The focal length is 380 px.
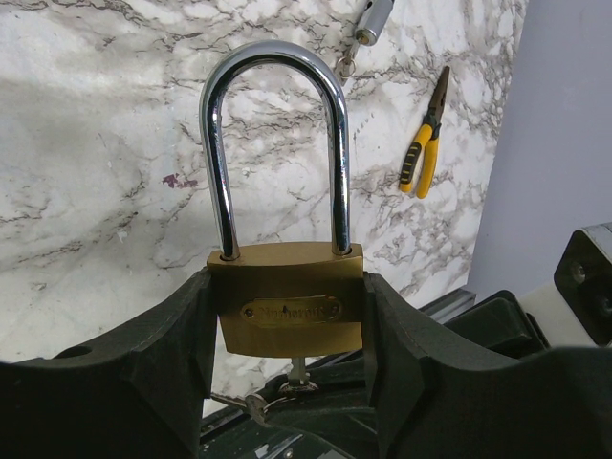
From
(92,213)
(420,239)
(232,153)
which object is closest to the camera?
(92,213)

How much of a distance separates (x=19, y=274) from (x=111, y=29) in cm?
14.4

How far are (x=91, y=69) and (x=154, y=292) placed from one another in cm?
14.4

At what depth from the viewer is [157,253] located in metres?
0.257

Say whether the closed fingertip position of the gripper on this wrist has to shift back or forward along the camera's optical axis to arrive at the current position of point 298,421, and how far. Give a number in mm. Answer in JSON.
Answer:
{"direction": "forward", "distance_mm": 20}

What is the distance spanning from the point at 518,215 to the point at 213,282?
2.158 ft

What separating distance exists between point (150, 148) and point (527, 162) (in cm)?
62.2

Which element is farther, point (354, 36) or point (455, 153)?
point (455, 153)

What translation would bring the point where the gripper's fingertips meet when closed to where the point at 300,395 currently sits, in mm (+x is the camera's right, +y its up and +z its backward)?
(3, -55, -22)

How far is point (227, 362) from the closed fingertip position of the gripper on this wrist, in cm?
21.5

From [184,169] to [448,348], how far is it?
8.80 inches

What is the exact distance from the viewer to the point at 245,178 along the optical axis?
293 mm

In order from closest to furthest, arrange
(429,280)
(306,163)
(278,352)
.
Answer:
(278,352), (306,163), (429,280)

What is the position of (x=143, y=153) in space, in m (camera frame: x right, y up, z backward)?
(-0.104, 0.051, -0.234)

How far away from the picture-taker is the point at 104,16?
20.0cm

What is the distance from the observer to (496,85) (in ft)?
1.922

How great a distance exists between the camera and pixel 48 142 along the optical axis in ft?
0.646

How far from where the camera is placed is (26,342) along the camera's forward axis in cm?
21.4

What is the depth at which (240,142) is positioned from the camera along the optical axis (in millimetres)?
282

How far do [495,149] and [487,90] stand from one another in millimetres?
130

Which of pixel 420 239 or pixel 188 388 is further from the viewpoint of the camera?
pixel 420 239

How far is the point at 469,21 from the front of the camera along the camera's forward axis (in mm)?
477

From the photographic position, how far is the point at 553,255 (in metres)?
0.624

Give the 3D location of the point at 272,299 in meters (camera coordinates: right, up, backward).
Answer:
(-0.014, -0.024, -0.138)

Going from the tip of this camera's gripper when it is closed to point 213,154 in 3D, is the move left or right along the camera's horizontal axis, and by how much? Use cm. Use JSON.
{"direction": "left", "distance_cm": 2.5}

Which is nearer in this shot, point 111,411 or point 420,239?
point 111,411

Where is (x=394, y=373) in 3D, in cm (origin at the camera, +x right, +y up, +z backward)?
(2.0, -3.3, -8.8)
